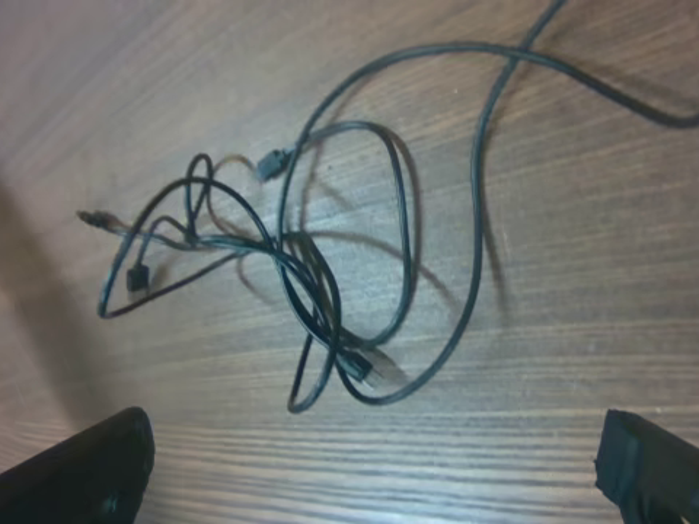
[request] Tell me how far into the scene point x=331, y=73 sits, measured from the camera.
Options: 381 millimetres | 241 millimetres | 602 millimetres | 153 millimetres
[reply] 241 millimetres
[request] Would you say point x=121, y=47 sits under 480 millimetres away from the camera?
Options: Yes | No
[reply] Yes
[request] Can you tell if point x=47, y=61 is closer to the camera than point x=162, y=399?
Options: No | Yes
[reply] No
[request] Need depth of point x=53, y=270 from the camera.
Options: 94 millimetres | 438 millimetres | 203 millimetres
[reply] 438 millimetres
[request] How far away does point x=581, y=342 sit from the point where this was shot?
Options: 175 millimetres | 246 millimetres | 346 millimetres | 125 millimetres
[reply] 175 millimetres
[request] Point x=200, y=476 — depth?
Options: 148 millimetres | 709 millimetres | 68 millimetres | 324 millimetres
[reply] 324 millimetres
